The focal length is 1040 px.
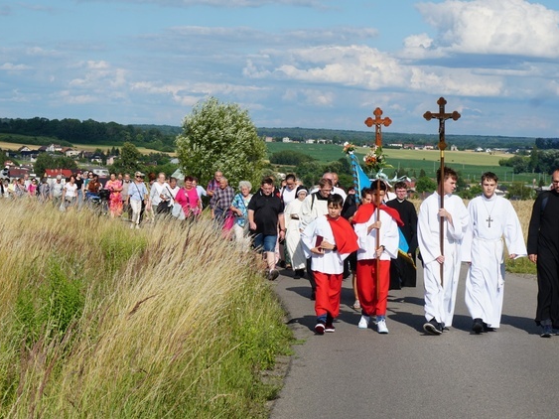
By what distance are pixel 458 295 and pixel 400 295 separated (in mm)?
998

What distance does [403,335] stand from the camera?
1273cm

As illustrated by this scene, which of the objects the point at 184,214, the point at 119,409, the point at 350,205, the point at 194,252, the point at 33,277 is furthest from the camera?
the point at 184,214

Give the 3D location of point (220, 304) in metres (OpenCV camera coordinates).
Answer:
(-0.63, 1.02, 11.08)

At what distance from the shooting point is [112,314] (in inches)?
353

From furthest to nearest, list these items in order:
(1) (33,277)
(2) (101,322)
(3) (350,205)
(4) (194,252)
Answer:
(3) (350,205)
(4) (194,252)
(1) (33,277)
(2) (101,322)

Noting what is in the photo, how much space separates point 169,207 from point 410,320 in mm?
11428

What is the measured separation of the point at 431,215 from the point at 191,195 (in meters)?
10.7

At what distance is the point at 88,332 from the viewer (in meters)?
8.68

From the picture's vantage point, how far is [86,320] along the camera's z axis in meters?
8.51

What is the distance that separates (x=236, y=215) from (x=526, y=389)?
11.1 metres

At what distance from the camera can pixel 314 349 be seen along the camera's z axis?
38.1 ft

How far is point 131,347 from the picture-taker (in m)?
8.31

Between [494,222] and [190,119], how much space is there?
61763mm

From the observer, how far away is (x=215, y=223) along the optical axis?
17.8 meters

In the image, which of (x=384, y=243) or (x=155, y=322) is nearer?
(x=155, y=322)

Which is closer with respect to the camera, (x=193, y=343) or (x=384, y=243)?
(x=193, y=343)

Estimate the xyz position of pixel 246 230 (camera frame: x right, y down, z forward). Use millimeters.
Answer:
(-631, 411, 19943)

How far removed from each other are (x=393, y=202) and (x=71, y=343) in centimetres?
918

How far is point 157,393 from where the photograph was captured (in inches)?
296

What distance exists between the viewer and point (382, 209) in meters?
13.3

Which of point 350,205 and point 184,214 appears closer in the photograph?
point 350,205

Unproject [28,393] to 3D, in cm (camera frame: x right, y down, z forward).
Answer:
(-159, 117, 652)
